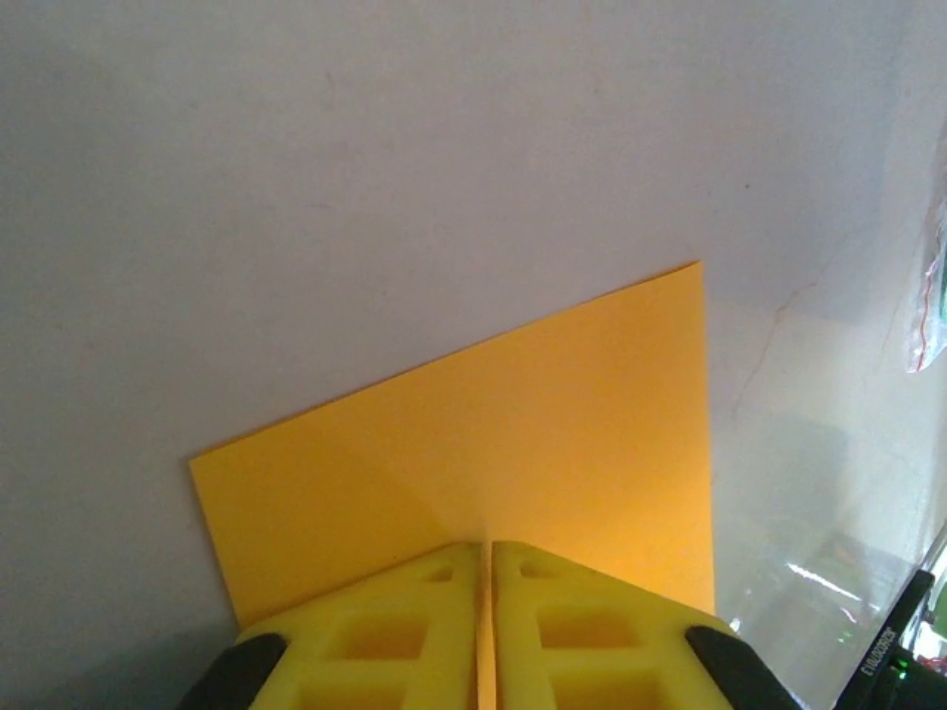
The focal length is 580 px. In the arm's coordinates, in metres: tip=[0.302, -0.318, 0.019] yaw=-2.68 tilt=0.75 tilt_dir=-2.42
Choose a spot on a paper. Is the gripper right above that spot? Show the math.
Paper: at (557, 437)
Where the gripper would land: (478, 566)
Error right in the picture ≈ 0.017 m
Error up in the picture ≈ 0.018 m
Picture right, in the arm's axes = (cos(yaw), sin(yaw)) = (cos(-2.68), sin(-2.68)) = (-0.895, -0.445)
Picture up, in the arm's axes = (-sin(yaw), cos(yaw)) = (0.445, -0.895)
Move = error right * picture right + error up * picture up = 0.017 * (-0.895, -0.445) + 0.018 * (0.445, -0.895) = (-0.007, -0.024) m
New position = tip + move = (0.302, -0.318) + (-0.007, -0.024) = (0.295, -0.342) m
Length of the move = sqrt((-0.007)^2 + (-0.024)^2) = 0.025 m
Lined up (within 0.02 m)? 0.025 >= 0.02, so no
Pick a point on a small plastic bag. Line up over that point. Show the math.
Small plastic bag: at (925, 336)
Where the gripper would land: (478, 566)
Error right in the picture ≈ 0.250 m
Error up in the picture ≈ -0.004 m
Picture right, in the arm's axes = (cos(yaw), sin(yaw)) = (cos(-2.68), sin(-2.68)) = (-0.895, -0.445)
Picture up, in the arm's axes = (-sin(yaw), cos(yaw)) = (0.445, -0.895)
Move = error right * picture right + error up * picture up = 0.250 * (-0.895, -0.445) + (-0.004) * (0.445, -0.895) = (-0.226, -0.108) m
New position = tip + move = (0.302, -0.318) + (-0.226, -0.108) = (0.076, -0.426) m
Length of the move = sqrt((-0.226)^2 + (-0.108)^2) = 0.250 m
Lined up already (within 0.02 m)? 0.250 >= 0.02, so no
